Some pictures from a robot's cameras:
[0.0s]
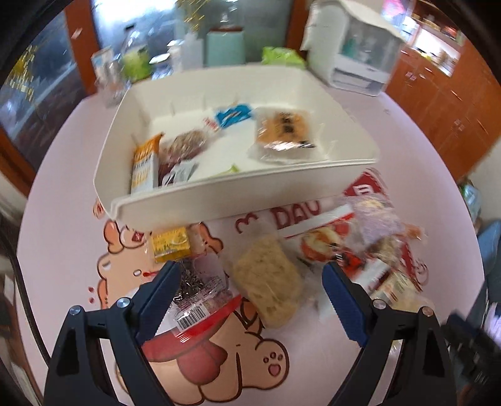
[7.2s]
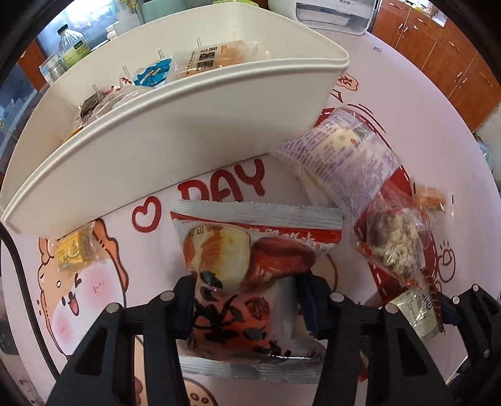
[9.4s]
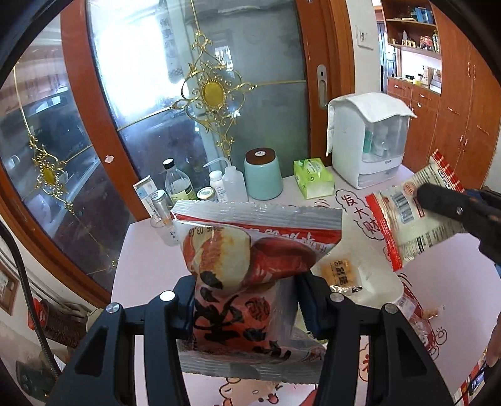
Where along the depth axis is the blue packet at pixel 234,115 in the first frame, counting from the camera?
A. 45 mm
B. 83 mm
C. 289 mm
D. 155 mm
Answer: C
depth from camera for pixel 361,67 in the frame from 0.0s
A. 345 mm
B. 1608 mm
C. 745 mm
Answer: A
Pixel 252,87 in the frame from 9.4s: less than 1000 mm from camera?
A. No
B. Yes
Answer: B
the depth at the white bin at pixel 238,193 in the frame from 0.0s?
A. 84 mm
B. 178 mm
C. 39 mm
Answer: B
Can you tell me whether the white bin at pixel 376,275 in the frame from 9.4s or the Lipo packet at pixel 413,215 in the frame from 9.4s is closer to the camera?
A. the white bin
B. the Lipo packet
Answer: B
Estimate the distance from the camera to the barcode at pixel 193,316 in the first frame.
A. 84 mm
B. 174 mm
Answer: B
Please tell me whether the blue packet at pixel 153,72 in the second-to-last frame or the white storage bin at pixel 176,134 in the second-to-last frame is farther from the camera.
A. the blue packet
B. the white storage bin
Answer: A
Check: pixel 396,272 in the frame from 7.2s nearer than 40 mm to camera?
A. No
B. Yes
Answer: A
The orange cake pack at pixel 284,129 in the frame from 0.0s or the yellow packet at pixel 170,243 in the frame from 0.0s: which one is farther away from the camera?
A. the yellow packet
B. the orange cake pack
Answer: B
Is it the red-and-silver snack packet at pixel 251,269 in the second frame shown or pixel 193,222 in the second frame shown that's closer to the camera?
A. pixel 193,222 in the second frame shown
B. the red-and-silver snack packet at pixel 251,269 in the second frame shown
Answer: B
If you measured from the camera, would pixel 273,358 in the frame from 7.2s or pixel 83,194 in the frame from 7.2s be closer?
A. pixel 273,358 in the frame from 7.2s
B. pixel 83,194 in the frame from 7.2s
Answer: A
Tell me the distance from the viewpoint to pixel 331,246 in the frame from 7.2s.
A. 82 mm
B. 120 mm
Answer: A
